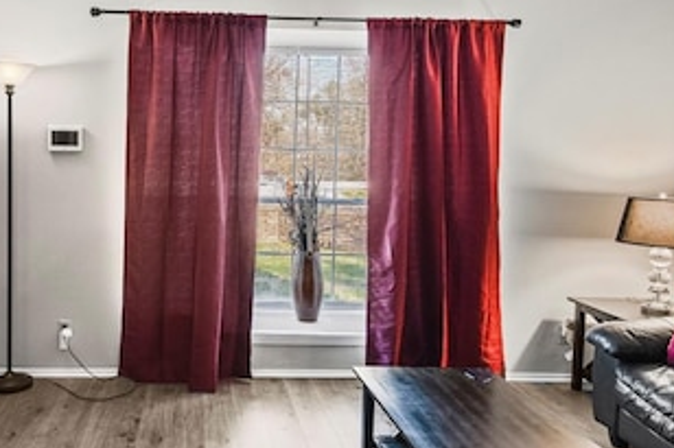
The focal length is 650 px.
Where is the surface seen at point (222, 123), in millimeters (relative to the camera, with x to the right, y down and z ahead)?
(-683, -594, 3699)

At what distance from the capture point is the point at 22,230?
3606mm

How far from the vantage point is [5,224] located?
11.7ft

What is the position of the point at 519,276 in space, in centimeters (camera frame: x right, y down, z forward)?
(109, 31, 435)

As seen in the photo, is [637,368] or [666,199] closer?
[637,368]

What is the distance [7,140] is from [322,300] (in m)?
2.19

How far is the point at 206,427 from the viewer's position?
10.7 feet

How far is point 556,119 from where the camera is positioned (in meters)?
4.29

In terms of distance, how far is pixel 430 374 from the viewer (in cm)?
303

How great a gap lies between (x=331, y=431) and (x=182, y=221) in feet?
4.58

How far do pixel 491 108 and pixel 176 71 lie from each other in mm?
1894

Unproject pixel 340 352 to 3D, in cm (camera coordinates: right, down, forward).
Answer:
(-1, 79, 415)

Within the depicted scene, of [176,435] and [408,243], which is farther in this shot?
[408,243]

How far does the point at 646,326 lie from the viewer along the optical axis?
3.47 m

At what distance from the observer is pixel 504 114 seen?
421 centimetres

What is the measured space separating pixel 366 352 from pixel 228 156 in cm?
144

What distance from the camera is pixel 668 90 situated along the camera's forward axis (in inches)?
174

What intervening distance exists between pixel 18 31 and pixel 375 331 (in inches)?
110

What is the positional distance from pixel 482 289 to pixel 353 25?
1.77 m

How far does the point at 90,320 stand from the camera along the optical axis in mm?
3753

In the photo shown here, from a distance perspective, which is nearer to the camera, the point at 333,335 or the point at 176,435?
the point at 176,435
